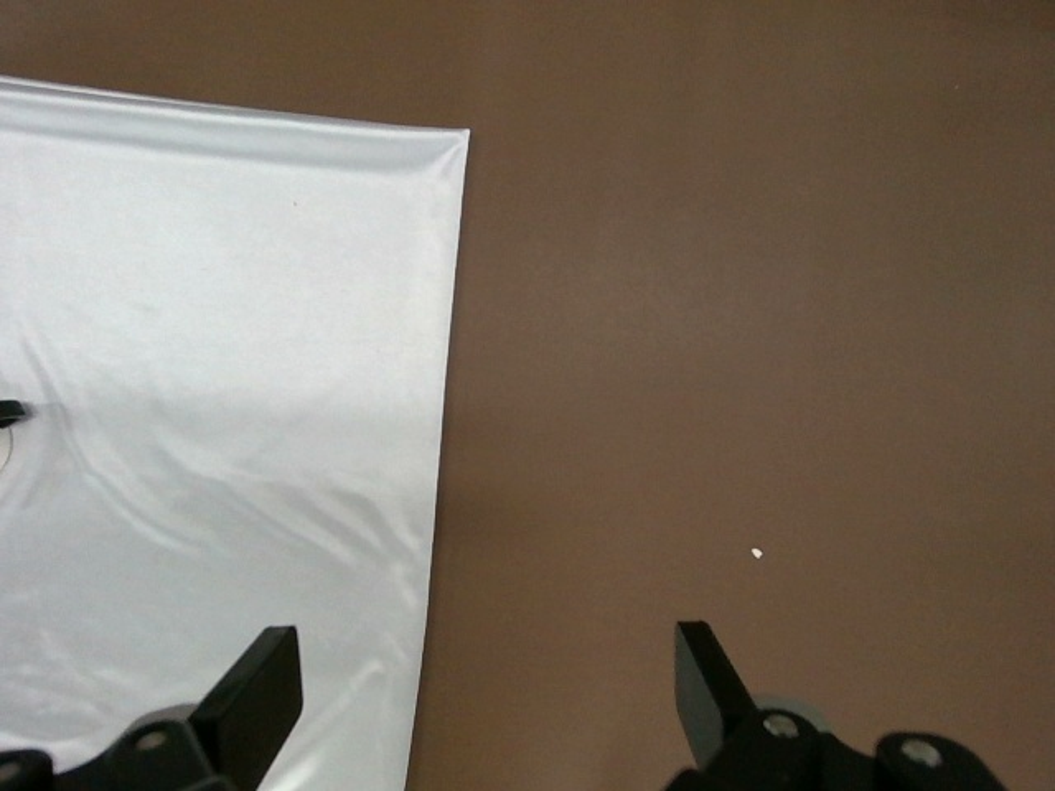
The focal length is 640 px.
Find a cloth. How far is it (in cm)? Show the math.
Pixel: (228, 279)
Opposite edges: (18, 424), (437, 460)
Apparent size = √((437 - 18)² + (460 - 424)²) = 421 px
Real size ≈ 38.0 cm
Depth = focal length × real size / apparent size = 640 × 38.0 / 421 = 57.8 cm
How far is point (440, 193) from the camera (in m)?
0.564
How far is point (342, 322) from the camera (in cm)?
57.2
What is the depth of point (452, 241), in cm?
56.8
